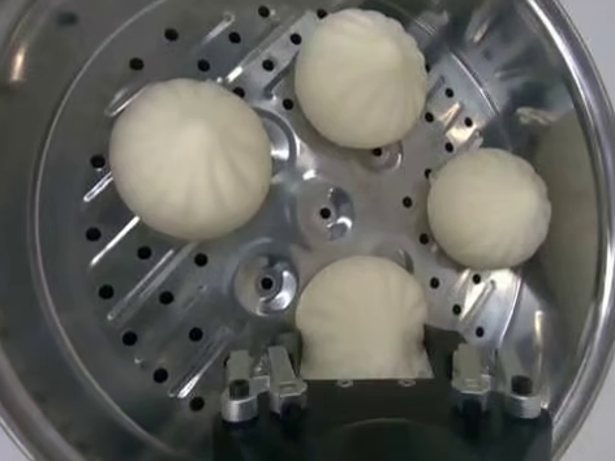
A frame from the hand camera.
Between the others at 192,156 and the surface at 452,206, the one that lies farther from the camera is the surface at 452,206.
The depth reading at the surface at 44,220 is 20.1 cm.
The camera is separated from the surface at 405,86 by 21.5 cm.
